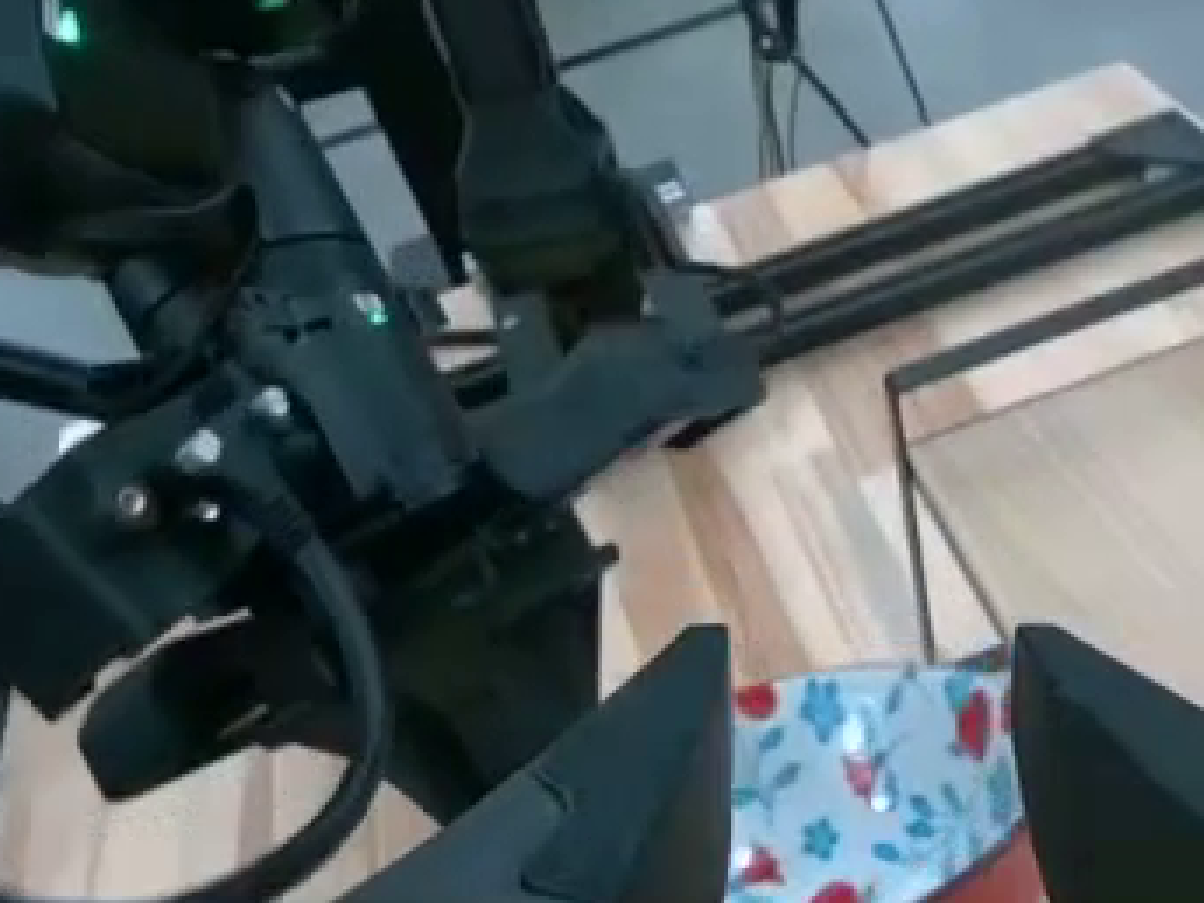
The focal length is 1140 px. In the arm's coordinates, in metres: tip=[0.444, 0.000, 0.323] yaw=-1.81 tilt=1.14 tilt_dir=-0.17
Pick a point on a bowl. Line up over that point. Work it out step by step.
Bowl: pixel (855, 817)
Going straight down, the gripper lands: below the picture
Gap right in the picture ~ -0.013 m
Gap up in the picture ~ 0.065 m
Picture right, in the arm's axes = (cos(yaw), sin(yaw)) = (cos(-1.81), sin(-1.81)) = (-0.237, -0.972)
Picture up, in the arm's axes = (-sin(yaw), cos(yaw)) = (0.972, -0.237)
Move = gap right * picture right + gap up * picture up = -0.013 * (-0.237, -0.972) + 0.065 * (0.972, -0.237) = (0.066, -0.003) m
Target = tip + move = (0.444, 0.000) + (0.066, -0.003) = (0.510, -0.003) m
Length of the move = sqrt(0.066**2 + (-0.003)**2) = 0.066 m
Already lined up (within 0.02 m)? 0.066 >= 0.02, so no
